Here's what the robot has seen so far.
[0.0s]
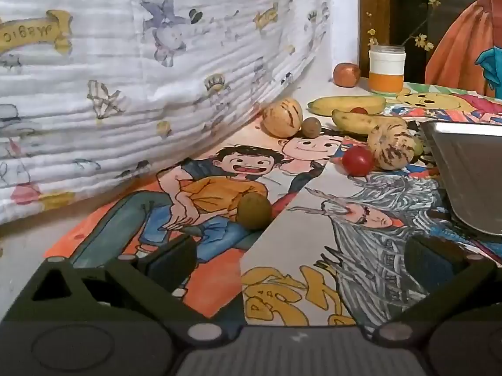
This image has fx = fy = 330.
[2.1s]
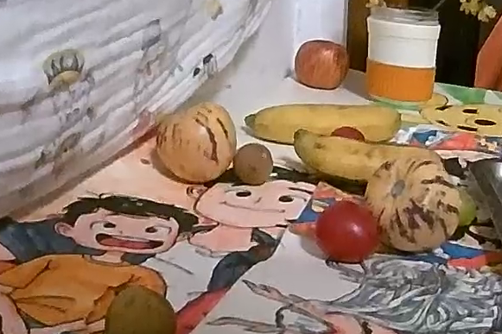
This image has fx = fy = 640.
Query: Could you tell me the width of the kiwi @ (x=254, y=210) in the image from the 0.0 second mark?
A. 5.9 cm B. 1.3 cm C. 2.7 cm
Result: C
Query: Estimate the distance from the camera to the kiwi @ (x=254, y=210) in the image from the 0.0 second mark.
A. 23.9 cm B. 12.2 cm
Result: A
